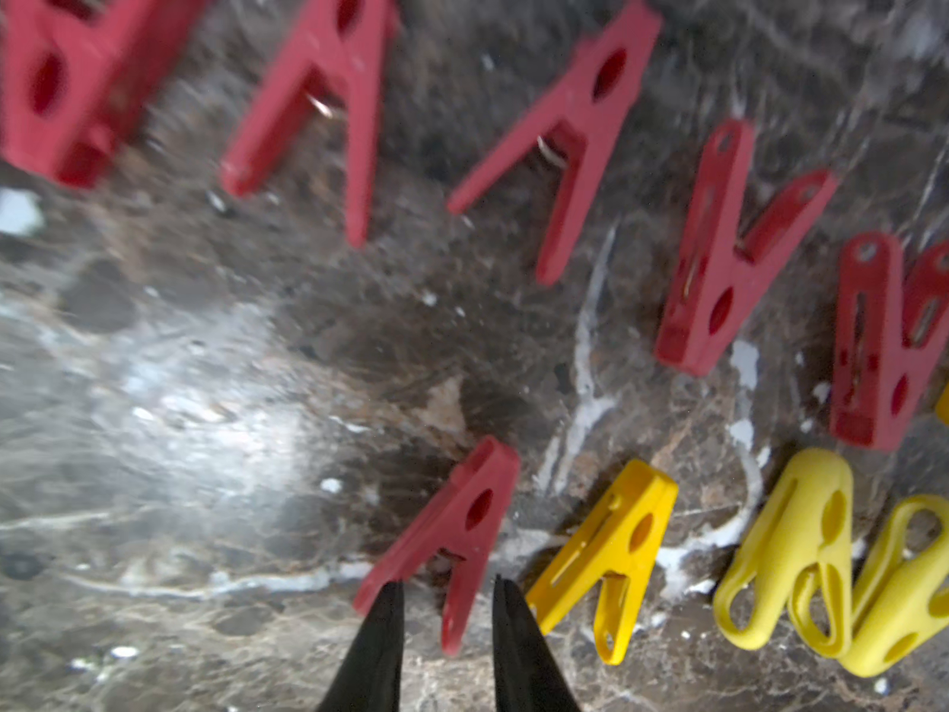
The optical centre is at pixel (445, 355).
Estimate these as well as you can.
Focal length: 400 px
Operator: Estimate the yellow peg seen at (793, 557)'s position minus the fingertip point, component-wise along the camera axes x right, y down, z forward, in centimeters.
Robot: [9.7, 0.0, 1.7]
